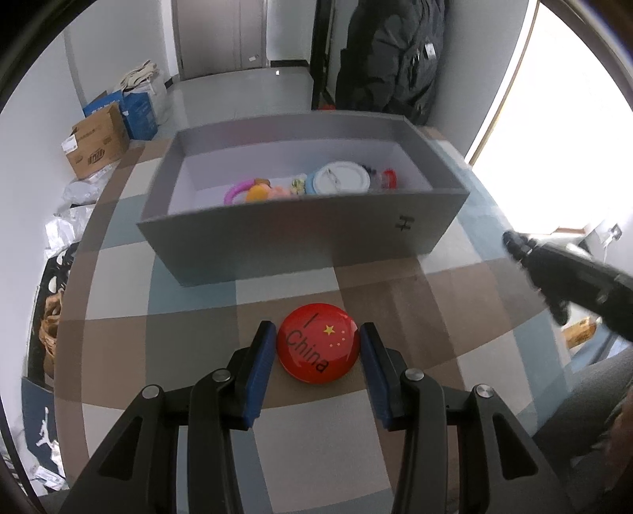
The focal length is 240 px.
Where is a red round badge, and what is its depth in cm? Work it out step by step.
Position in the image: (317, 338)
Endpoints: (318, 303), (318, 383)
Size in pixels = 383 - 303 = 80 px
True size ≈ 4.0 cm
Depth = focal length · true size / size in pixels = 240 · 4.0 / 80 = 12.0 cm
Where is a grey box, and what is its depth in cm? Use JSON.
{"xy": [205, 241], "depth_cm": 11.1}
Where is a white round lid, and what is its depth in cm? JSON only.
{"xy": [337, 177], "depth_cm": 17.2}
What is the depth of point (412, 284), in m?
0.156
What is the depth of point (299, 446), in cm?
10.1
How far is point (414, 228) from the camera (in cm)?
13.8
